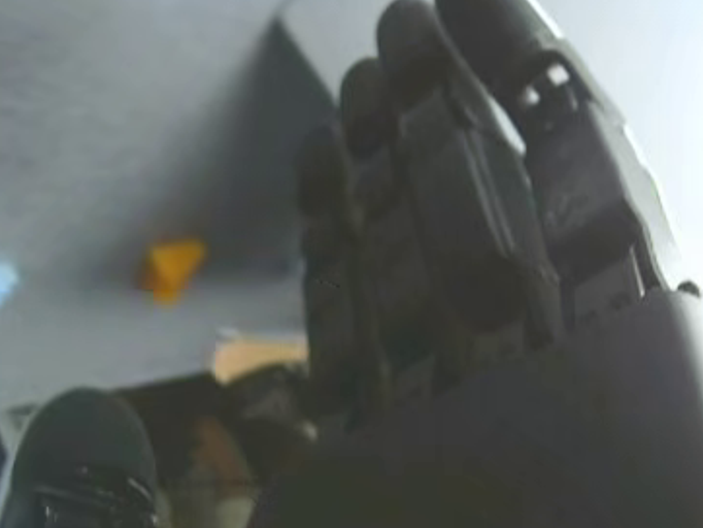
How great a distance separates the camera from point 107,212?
318 millimetres

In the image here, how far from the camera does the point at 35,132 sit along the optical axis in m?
0.250

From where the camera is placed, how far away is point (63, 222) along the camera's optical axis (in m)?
0.305

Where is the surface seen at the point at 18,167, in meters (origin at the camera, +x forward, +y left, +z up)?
(0.261, 0.131, 0.038)

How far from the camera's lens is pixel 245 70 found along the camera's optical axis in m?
0.281

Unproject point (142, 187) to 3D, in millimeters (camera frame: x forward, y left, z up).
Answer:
(314, 100, 37)

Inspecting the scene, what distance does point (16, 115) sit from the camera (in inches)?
9.40

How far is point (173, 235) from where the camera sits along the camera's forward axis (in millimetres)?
368

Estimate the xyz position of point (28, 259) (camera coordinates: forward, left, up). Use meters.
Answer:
(0.315, 0.155, 0.002)

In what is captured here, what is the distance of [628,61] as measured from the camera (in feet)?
0.620

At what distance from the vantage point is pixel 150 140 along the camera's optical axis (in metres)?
0.288

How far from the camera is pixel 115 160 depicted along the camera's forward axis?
287mm

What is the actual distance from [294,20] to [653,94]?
0.459 feet
